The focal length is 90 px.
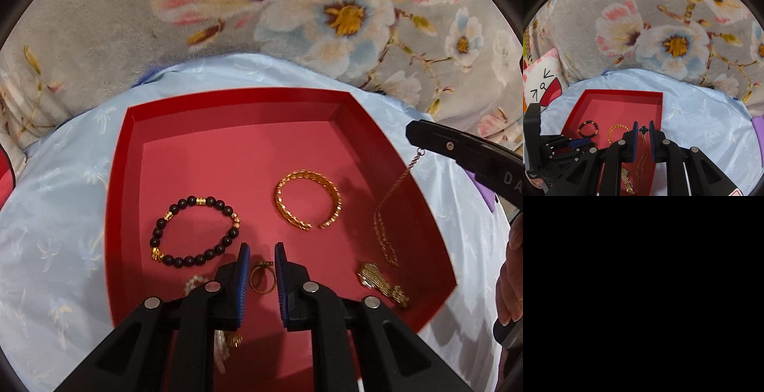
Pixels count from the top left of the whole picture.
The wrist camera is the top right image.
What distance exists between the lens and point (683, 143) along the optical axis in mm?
184

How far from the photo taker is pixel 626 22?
0.176 m

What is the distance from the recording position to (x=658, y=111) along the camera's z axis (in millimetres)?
235

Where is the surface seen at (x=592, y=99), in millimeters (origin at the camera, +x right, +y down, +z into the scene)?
(-178, -5, 288)

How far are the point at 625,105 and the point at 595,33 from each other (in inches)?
10.07

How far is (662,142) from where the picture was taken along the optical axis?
0.251ft

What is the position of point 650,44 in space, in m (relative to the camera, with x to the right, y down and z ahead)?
(0.018, -0.155, 0.222)

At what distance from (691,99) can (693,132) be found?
94 mm

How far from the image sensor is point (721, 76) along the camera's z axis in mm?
216

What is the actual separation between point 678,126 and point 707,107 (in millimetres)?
101

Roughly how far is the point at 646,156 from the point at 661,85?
19.6 cm

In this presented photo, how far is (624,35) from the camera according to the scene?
21.0cm

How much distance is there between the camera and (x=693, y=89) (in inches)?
9.94

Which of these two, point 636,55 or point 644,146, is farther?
point 636,55

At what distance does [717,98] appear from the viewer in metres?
0.228

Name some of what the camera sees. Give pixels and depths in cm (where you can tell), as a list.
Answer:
- gold bangle (617, 131)
- gold watch (626, 183)
- grey floral blanket (658, 37): 19.8 cm
- white cartoon cushion (541, 84)
- red tray (619, 92): 24.1 cm
- black bead bracelet (588, 128)

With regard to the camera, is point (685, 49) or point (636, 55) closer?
point (685, 49)

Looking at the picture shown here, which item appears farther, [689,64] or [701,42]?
[689,64]
